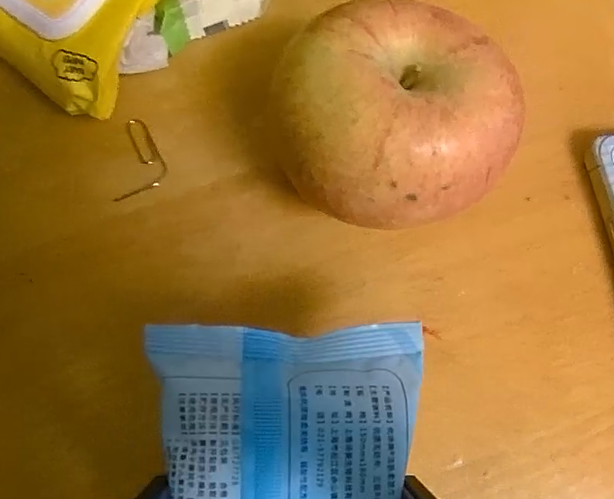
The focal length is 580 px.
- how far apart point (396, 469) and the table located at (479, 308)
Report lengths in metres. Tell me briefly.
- ~0.094 m
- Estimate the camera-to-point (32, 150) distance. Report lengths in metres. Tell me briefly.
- Its depth is about 0.213 m.
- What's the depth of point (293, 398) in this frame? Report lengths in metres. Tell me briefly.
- Roughly 0.133 m from the viewpoint.
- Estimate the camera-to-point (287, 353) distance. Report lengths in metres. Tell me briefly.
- About 0.139 m from the camera.
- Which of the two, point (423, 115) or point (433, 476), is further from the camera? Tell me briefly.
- Point (433, 476) is deeper.
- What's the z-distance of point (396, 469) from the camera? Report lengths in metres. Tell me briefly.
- It's about 0.127 m away.
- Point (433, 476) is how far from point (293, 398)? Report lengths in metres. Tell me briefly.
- About 0.084 m.
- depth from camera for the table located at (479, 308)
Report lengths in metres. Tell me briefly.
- It's about 0.205 m away.
